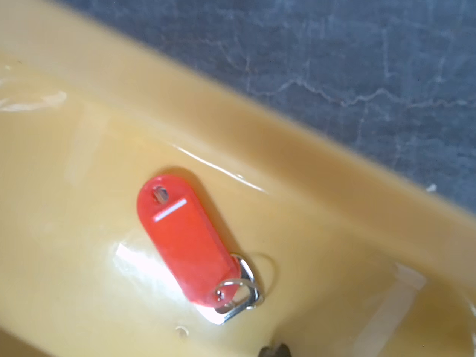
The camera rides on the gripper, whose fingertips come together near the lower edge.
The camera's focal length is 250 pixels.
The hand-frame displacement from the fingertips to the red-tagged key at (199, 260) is 1.1 inches to the left, 1.2 inches up and 0.4 inches forward.
